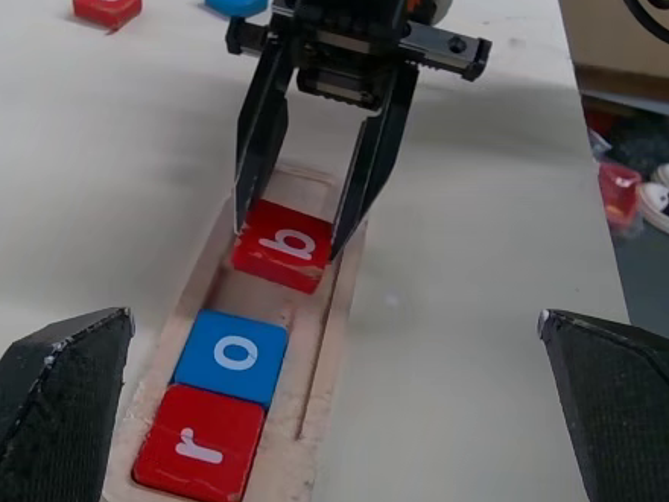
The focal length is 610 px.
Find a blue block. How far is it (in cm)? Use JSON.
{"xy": [233, 353], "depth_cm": 18.6}
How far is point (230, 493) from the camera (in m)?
0.157
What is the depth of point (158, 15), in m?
0.346
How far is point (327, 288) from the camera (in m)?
0.215
